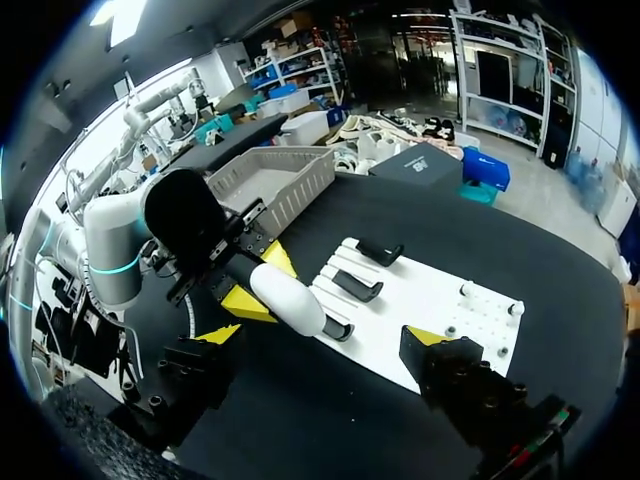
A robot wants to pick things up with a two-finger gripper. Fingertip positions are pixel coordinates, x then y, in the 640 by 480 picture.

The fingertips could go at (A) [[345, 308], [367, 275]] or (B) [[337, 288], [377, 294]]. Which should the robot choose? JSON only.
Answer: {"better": "A", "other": "too_narrow"}

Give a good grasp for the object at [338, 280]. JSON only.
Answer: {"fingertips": [[350, 305], [366, 279]]}

